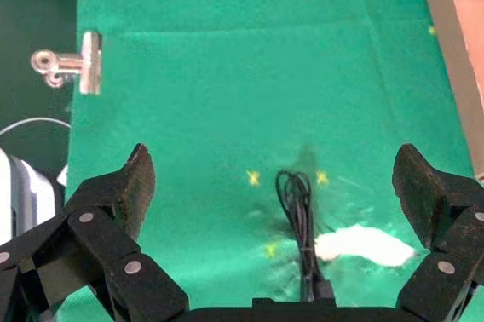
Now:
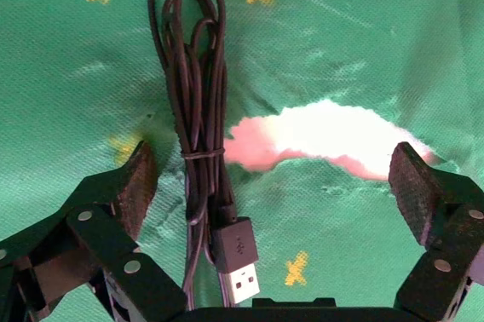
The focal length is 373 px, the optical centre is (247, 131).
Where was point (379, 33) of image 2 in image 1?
[378, 193]
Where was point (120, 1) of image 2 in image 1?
[264, 184]
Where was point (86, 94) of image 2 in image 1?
[251, 224]
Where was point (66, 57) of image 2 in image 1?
[243, 208]
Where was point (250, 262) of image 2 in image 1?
hidden
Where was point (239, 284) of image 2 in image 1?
hidden
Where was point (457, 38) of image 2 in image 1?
hidden
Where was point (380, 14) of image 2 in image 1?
[377, 185]
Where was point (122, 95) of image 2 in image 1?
[266, 224]
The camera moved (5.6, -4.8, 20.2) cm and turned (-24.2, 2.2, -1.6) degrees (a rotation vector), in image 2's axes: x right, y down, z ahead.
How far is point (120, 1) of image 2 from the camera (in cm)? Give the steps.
In image 1: (264, 184)
Lens distortion: small
With the camera's turn undone = (264, 184) rotated by (24.2, -2.2, 1.6) degrees = (250, 24)
Shift in x = 250 - 120 = 130 px
Pixels from centre = 250 - 247 = 3 px
Depth = (focal length * move right - pixels from centre * move ahead) / shift = (373 * 5.6 - 3 * 20.2) / 130 = (2088.8 - 60.6) / 130 = 2028.2 / 130 = 15.6 cm
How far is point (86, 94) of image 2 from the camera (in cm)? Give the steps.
In image 1: (251, 224)
Lens distortion: small
With the camera's turn undone = (251, 224) rotated by (24.2, -2.2, 1.6) degrees = (236, 64)
Shift in x = 236 - 86 = 150 px
Pixels from centre = 236 - 247 = -11 px
Depth = (focal length * move right - pixels from centre * move ahead) / shift = (373 * 5.6 - (-11) * 20.2) / 150 = (2088.8 - (-222.2)) / 150 = 2311 / 150 = 15.4 cm
